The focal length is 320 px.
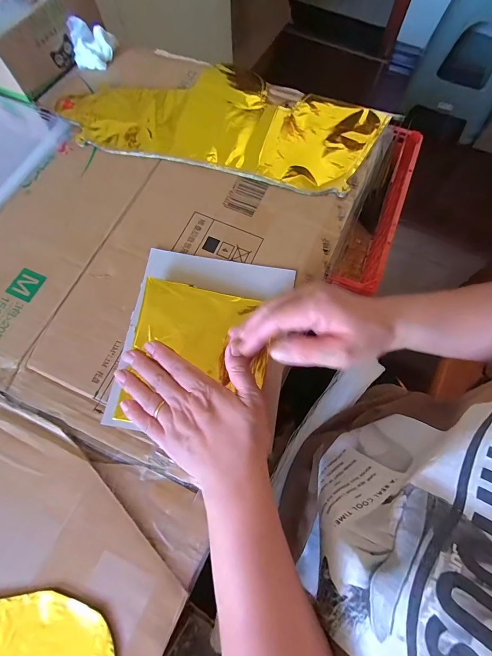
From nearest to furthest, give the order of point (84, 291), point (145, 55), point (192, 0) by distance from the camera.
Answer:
point (84, 291), point (145, 55), point (192, 0)

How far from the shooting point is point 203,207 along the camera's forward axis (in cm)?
38.0

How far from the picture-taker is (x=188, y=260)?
1.165 feet

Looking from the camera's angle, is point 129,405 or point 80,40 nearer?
point 129,405

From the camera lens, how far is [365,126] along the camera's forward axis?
1.383 ft

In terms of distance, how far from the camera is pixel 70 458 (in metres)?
0.291

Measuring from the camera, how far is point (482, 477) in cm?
19.2

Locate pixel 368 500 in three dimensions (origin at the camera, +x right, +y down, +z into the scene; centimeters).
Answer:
(10.5, 14.8, 27.1)

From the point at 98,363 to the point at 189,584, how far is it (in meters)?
0.211

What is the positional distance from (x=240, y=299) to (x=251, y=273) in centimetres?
3.6

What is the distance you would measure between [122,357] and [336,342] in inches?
8.12

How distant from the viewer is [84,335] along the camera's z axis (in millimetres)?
330

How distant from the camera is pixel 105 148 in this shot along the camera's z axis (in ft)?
1.349

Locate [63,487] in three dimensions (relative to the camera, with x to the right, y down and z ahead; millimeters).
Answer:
(-163, 142, 282)

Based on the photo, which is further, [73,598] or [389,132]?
[389,132]

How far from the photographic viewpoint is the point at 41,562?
26.0 cm

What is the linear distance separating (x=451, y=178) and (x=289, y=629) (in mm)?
1972

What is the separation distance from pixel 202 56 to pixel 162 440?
1726mm

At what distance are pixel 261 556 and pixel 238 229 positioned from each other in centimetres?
31.5

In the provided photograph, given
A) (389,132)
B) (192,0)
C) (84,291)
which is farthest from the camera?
(192,0)

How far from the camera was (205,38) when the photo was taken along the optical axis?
130.6 centimetres

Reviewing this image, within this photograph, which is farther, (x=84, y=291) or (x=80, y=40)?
(x=80, y=40)

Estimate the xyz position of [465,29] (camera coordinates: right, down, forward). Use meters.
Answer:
(0.907, -1.231, 1.303)
